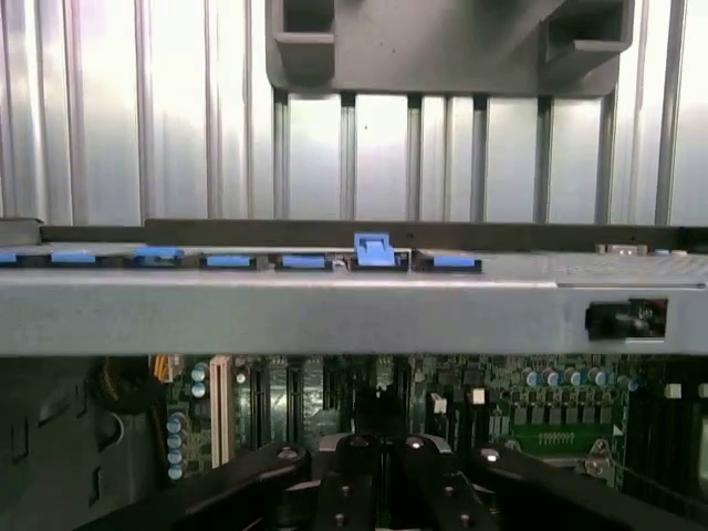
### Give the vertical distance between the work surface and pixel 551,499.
18.4 cm

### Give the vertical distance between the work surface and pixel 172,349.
16.8 cm

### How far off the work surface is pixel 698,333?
16.8 cm

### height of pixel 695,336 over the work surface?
16.8 cm

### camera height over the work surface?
26.3 cm

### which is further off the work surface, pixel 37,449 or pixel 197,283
pixel 197,283

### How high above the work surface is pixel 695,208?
0.0 cm

